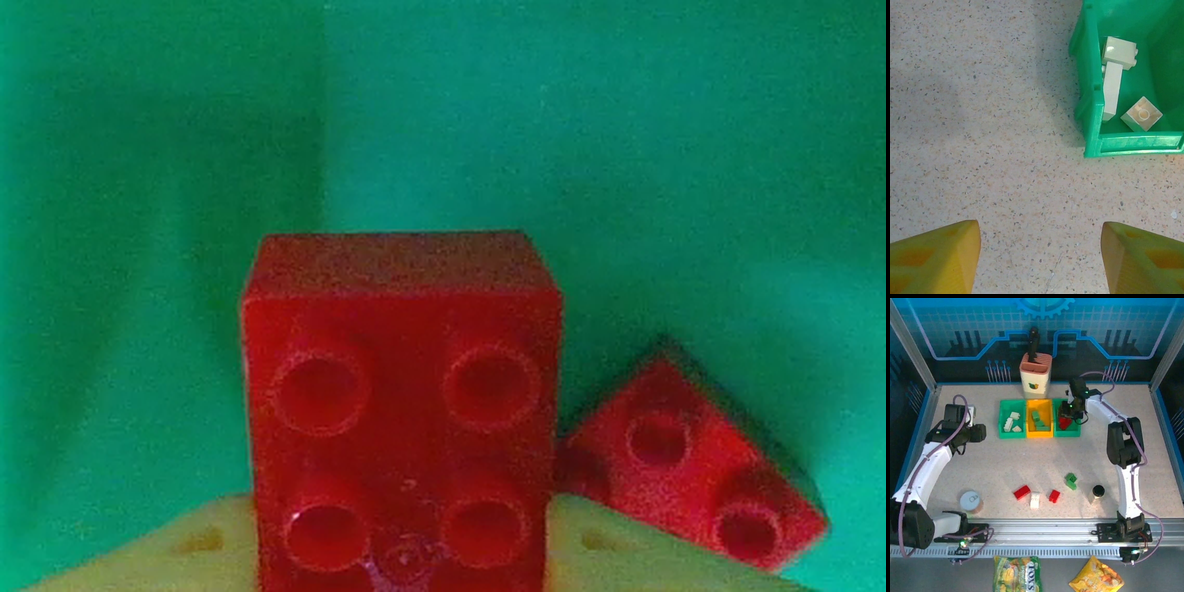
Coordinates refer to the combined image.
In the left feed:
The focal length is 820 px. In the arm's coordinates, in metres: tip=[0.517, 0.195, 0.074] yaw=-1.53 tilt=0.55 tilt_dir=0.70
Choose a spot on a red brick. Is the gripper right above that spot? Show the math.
Red brick: at (402, 401)
Where the gripper would land: (406, 545)
Error right in the image ≈ 0.005 m
Error up in the image ≈ 0.020 m
Image right, in the arm's axes = (cos(yaw), sin(yaw)) = (cos(-1.53), sin(-1.53)) = (0.041, -0.999)
Image up, in the arm's axes = (-sin(yaw), cos(yaw)) = (0.999, 0.041)
Move = error right × image right + error up × image up = 0.005 × (0.041, -0.999) + 0.020 × (0.999, 0.041) = (0.020, -0.004) m
Target = tip + move = (0.517, 0.195) + (0.020, -0.004) = (0.537, 0.191) m
Distance to move = √(0.020² + (-0.004)²) = 0.02040 m
Lined up (within 0.02 m)? 0.02040 ≥ 0.02, so no
